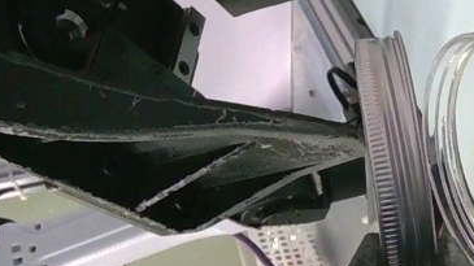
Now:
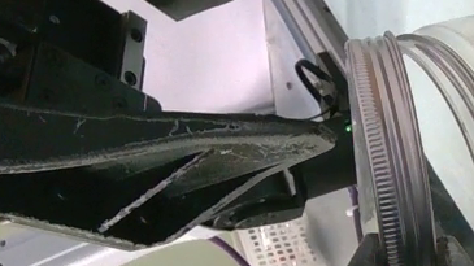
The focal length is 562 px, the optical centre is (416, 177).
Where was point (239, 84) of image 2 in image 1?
[262, 90]
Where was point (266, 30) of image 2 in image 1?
[293, 40]
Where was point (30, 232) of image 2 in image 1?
[67, 215]
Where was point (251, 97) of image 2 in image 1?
[273, 103]
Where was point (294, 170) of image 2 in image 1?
[323, 172]
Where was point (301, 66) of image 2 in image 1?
[333, 74]
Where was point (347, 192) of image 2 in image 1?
[363, 200]
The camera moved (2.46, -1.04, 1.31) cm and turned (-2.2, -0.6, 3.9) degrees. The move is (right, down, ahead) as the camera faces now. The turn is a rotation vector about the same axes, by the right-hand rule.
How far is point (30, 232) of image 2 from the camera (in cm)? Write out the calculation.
In image 1: (67, 215)
Lens distortion: too large to triangulate
Depth by eye: about 42.8 cm
